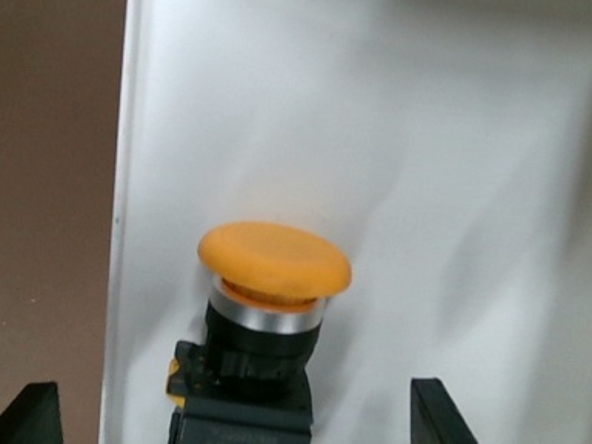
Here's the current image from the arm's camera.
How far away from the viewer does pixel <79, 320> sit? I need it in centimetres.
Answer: around 39.3 centimetres
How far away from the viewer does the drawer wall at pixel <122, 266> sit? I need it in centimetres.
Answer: around 16.0 centimetres
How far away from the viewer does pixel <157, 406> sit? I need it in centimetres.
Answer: around 17.2 centimetres
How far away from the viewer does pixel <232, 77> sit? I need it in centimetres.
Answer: around 15.0 centimetres
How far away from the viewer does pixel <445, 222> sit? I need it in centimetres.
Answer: around 16.3 centimetres
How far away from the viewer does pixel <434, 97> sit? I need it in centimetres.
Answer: around 15.3 centimetres
